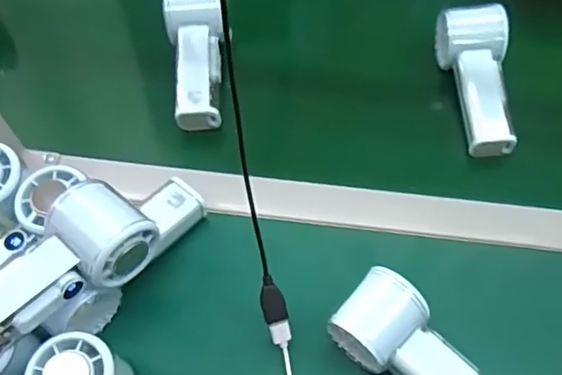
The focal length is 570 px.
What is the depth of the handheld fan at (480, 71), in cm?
54.7
